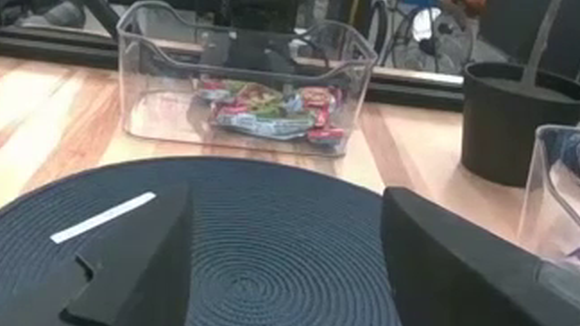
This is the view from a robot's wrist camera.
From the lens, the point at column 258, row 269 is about 40.5 centimeters away.
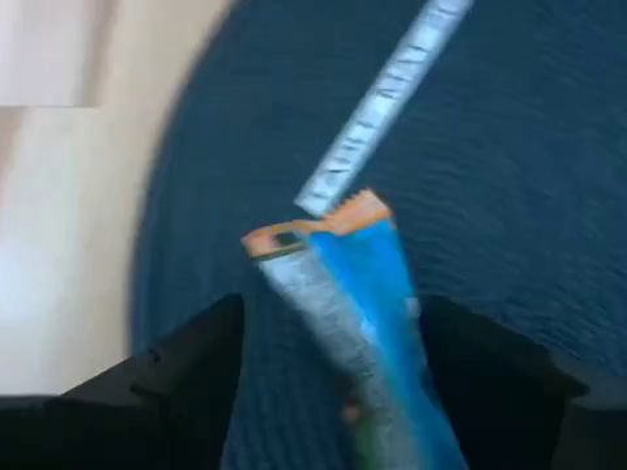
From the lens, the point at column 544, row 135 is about 13.1 centimeters away.
